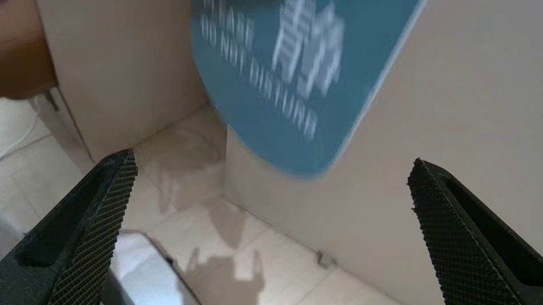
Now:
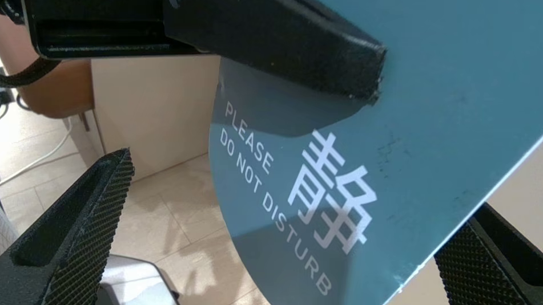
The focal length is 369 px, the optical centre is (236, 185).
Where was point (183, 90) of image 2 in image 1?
[149, 55]
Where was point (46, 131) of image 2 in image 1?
[14, 117]
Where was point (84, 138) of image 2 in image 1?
[55, 118]
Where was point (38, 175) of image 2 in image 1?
[14, 163]
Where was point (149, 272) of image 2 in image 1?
[143, 243]
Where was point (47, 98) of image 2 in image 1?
[7, 80]
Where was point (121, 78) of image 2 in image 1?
[82, 50]
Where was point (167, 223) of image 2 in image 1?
[153, 193]
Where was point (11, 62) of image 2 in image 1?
out of view
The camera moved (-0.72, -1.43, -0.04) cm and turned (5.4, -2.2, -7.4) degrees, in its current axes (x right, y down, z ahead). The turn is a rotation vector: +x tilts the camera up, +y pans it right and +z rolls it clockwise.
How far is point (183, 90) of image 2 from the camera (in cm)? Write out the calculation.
Match in image 1: (149, 55)
Lens distortion: small
Corrected for the turn = (149, 55) rotated by (-5.4, 2.2, 7.4) degrees = (181, 85)
Disparity in y = 85 - 90 = -5 px, too small to triangulate
Estimated depth ~ 95.6 cm
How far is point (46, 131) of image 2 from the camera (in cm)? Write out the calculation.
Match in image 1: (14, 117)
Lens distortion: small
Corrected for the turn = (14, 117) rotated by (-5.4, 2.2, 7.4) degrees = (44, 127)
Disparity in y = 127 - 131 = -4 px, too small to triangulate
Estimated depth ~ 121.1 cm
